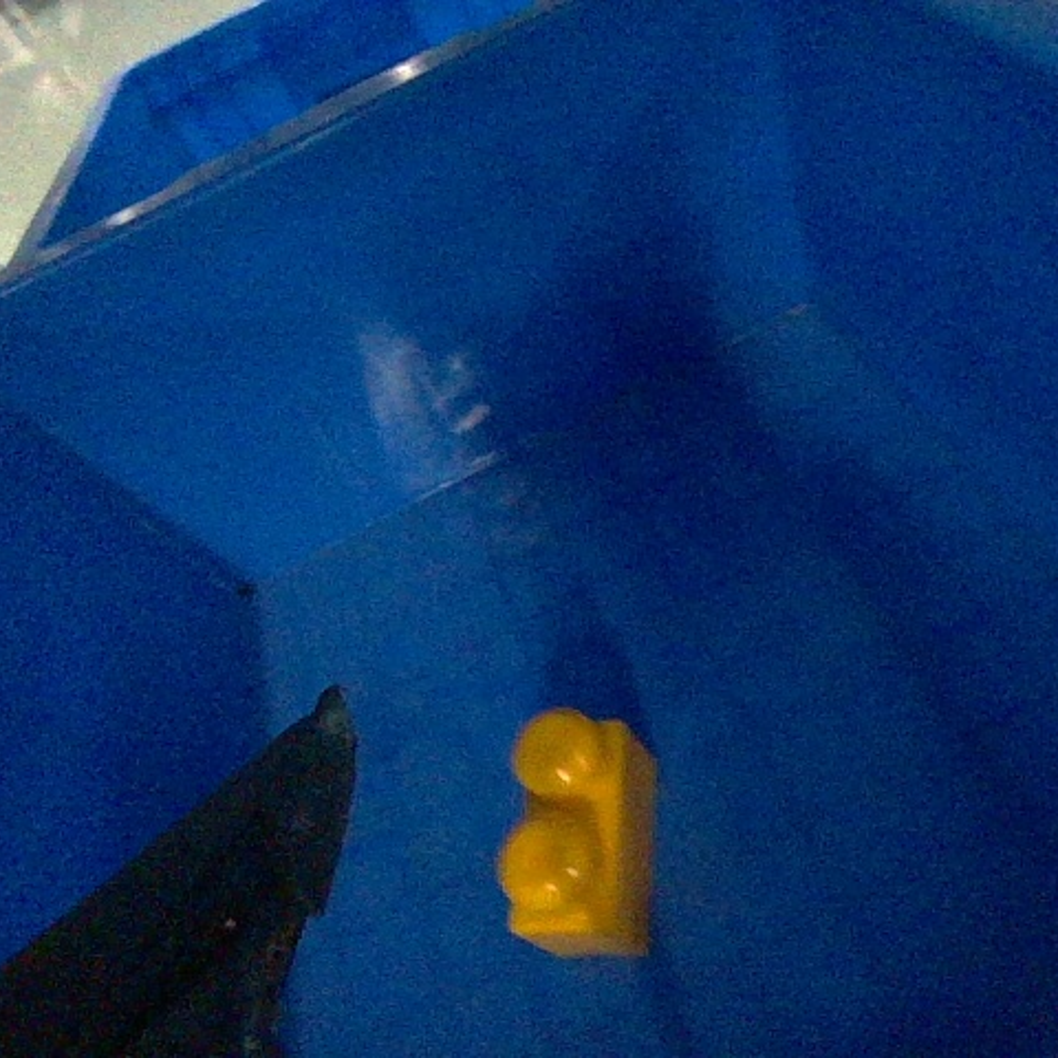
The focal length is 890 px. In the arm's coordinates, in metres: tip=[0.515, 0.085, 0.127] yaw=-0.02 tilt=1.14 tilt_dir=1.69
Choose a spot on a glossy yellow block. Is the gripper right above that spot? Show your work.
Glossy yellow block: pixel (578, 858)
Spot straight below the gripper: (871, 975)
Offset right in the image ≈ -0.069 m
Offset up in the image ≈ 0.028 m
Image right, in the arm's axes = (cos(yaw), sin(yaw)) = (cos(-0.02), sin(-0.02)) = (1.000, -0.020)
Image up, in the arm's axes = (-sin(yaw), cos(yaw)) = (0.020, 1.000)
Move = offset right × image right + offset up × image up = -0.069 × (1.000, -0.020) + 0.028 × (0.020, 1.000) = (-0.068, 0.029) m
Goal = tip + move = (0.515, 0.085) + (-0.068, 0.029) = (0.447, 0.114) m
Distance to move = √((-0.068)² + 0.029²) = 0.074 m
Lined up (within 0.02 m)? 0.074 ≥ 0.02, so no
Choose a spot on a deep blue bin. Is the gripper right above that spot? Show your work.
Deep blue bin: pixel (803, 386)
Spot straight below the gripper: (871, 975)
Offset right in the image ≈ 0.008 m (as if seen from straight overhead; perspective puts the point's pixel left of the landing spot)
Offset up in the image ≈ 0.238 m
Image right, in the arm's axes = (cos(yaw), sin(yaw)) = (cos(-0.02), sin(-0.02)) = (1.000, -0.020)
Image up, in the arm's axes = (-sin(yaw), cos(yaw)) = (0.020, 1.000)
Move = offset right × image right + offset up × image up = 0.008 × (1.000, -0.020) + 0.238 × (0.020, 1.000) = (0.013, 0.238) m
Goal = tip + move = (0.515, 0.085) + (0.013, 0.238) = (0.528, 0.323) m
Distance to move = √(0.013² + 0.238²) = 0.238 m
Lined up (within 0.02 m)? 0.238 ≥ 0.02, so no
